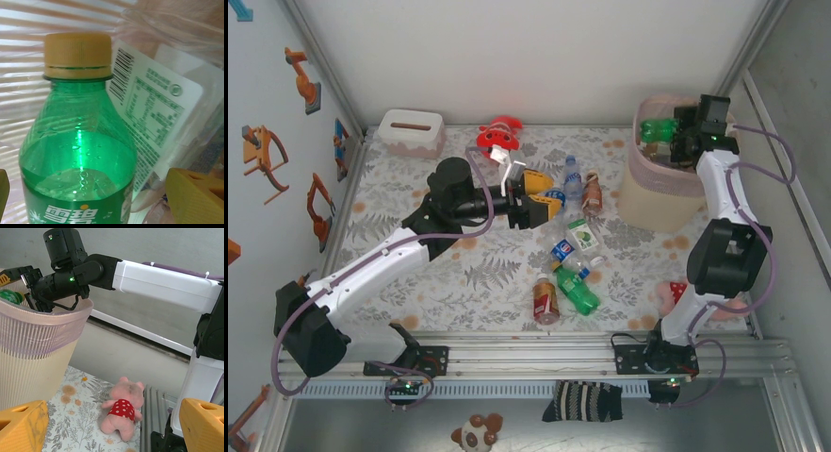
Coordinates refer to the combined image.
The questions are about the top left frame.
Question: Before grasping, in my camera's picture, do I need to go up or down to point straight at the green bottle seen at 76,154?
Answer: Up.

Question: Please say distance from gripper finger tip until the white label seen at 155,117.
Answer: 1.8 in.

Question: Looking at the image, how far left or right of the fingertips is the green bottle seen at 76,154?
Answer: 0.2 in left.

